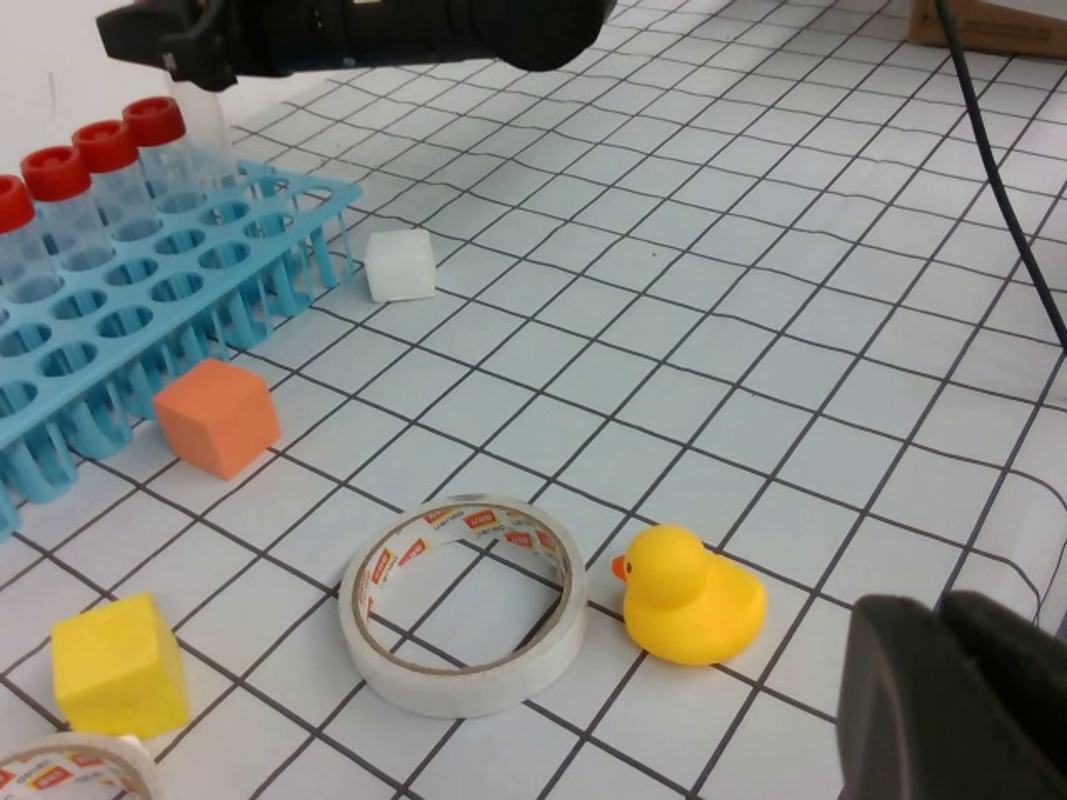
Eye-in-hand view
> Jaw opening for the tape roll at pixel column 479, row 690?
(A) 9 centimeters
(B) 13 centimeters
(A)
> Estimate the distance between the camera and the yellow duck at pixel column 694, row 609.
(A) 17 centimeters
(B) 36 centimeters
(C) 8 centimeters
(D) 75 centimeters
(B)
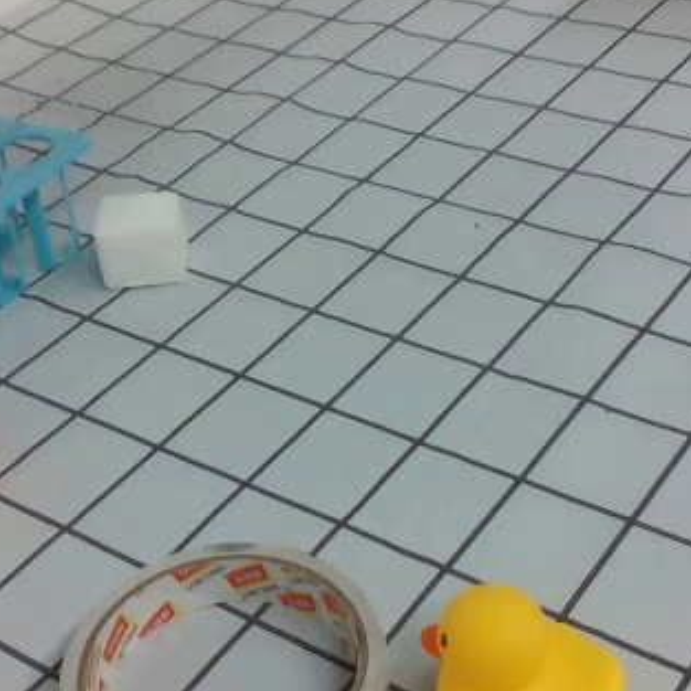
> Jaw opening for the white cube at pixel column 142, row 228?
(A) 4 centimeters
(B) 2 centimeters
(A)
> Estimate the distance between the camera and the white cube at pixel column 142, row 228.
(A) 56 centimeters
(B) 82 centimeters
(A)
